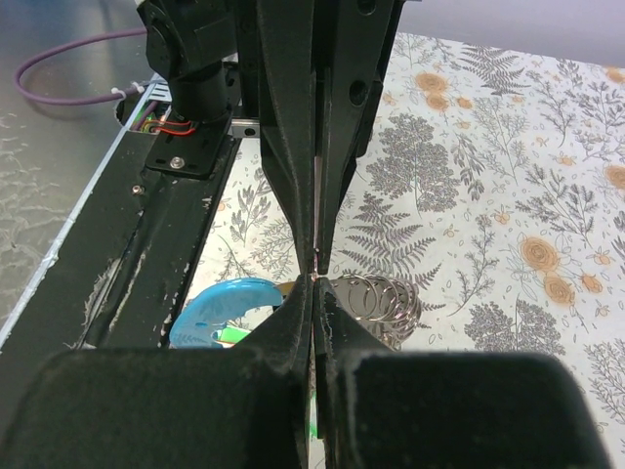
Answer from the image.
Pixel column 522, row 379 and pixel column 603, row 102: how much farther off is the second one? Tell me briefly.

50.3cm, approximately.

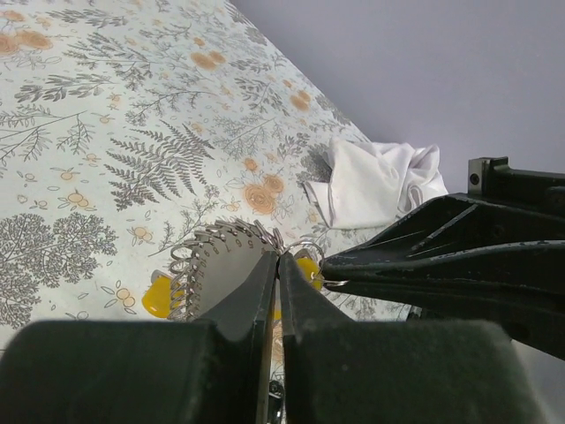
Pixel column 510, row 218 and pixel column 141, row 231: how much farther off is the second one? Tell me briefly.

15.9cm, approximately.

